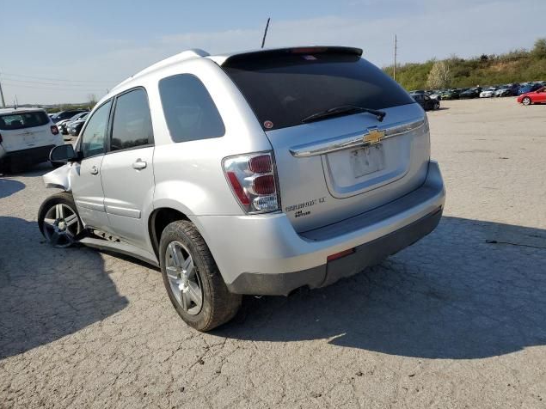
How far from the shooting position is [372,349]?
2712 millimetres

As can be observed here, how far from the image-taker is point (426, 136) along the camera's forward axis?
3.24 meters

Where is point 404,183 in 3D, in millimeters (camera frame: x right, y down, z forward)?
(955, -153, 3067)

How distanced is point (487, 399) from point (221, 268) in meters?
1.62

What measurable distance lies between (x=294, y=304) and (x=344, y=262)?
97cm

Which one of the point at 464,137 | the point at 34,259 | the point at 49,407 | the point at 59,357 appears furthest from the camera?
the point at 464,137

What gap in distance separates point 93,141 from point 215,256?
232 centimetres

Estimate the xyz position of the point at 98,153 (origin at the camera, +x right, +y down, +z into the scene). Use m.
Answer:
(-1.67, -0.49, 4.05)

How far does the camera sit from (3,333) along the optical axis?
10.8ft

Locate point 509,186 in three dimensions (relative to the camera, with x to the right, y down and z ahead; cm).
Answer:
(367, -29, 657)

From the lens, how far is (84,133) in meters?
4.47

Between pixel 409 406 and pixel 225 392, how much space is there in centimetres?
101

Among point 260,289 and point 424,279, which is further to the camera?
point 424,279

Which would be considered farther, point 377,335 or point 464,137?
point 464,137

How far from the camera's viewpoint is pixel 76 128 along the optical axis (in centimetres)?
2457

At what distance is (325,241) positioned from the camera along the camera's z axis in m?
2.48

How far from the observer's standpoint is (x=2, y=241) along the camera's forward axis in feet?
19.1

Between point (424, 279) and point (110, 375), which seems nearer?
point (110, 375)

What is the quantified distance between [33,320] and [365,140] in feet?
9.88

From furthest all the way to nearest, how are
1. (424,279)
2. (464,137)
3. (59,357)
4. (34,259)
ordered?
(464,137) > (34,259) > (424,279) > (59,357)

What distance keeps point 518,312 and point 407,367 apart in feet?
3.57

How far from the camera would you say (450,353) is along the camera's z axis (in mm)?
2587

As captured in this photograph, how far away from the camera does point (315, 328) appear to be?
301 centimetres
